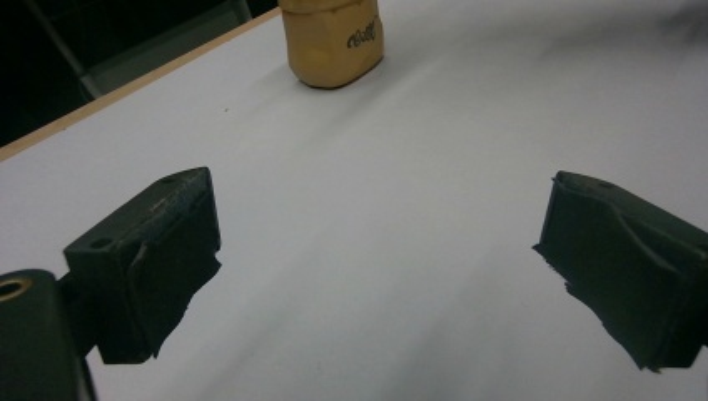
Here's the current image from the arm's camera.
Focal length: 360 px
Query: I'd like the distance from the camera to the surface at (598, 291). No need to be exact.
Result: 3 in
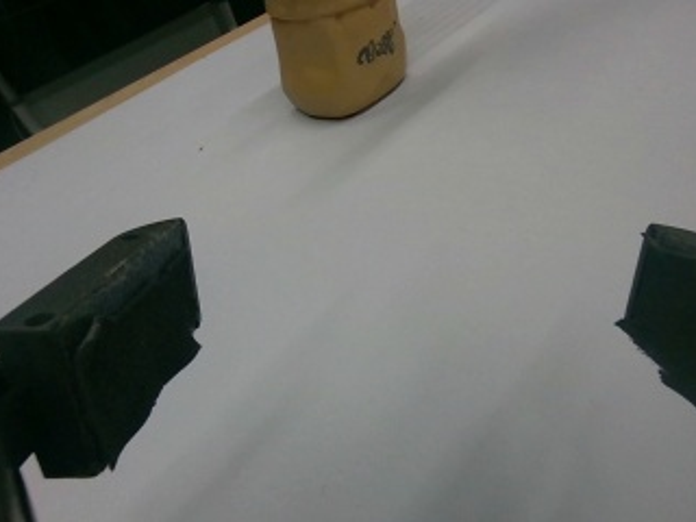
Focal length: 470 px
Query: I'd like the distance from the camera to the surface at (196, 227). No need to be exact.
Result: 10 in
